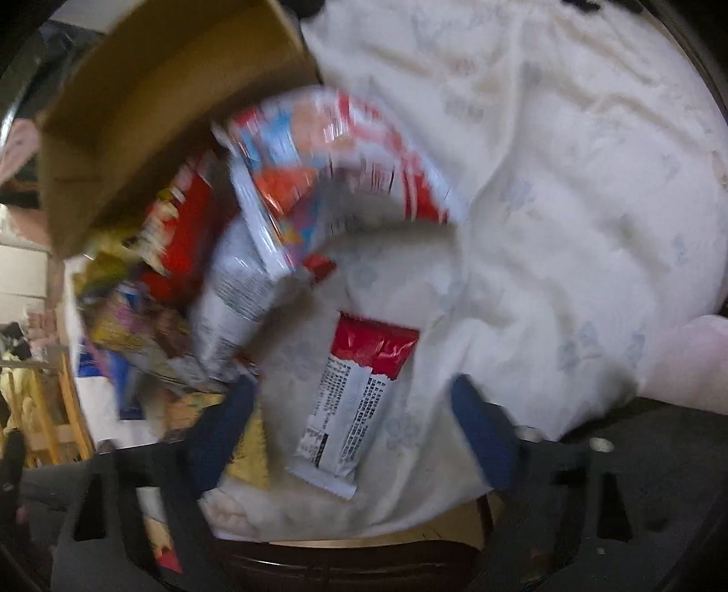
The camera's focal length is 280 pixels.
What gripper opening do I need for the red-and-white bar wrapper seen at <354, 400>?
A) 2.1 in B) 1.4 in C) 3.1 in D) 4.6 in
B
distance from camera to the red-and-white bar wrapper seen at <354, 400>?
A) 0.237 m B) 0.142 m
B
